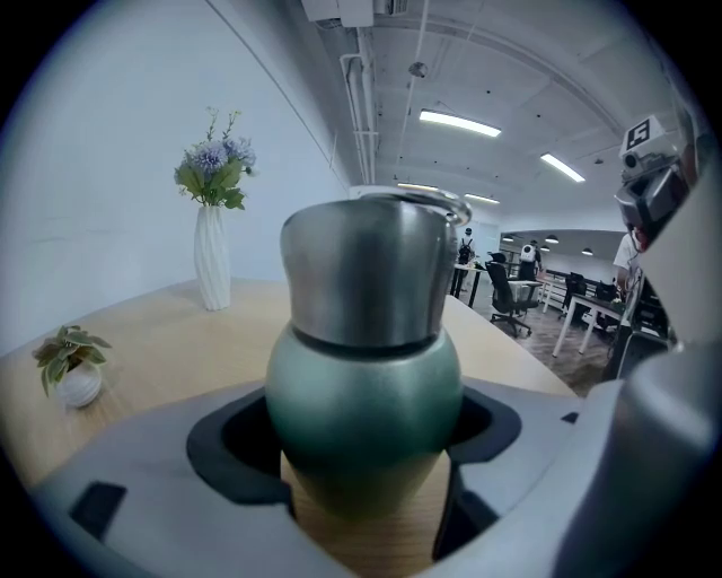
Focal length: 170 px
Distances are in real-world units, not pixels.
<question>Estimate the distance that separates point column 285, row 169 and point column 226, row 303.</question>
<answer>about 1459 mm</answer>
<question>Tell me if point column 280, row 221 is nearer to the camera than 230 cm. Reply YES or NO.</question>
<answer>YES</answer>
